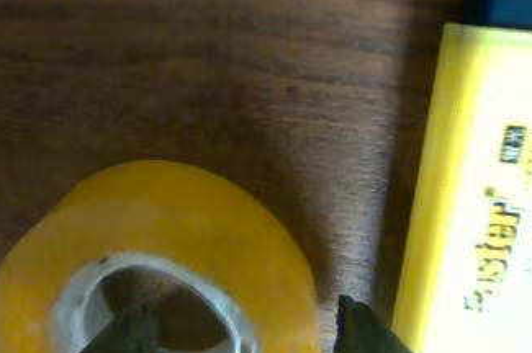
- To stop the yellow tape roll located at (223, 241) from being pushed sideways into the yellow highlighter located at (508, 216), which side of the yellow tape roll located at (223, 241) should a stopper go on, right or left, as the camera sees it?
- right
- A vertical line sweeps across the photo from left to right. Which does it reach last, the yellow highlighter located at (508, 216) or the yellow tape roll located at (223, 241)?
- the yellow highlighter
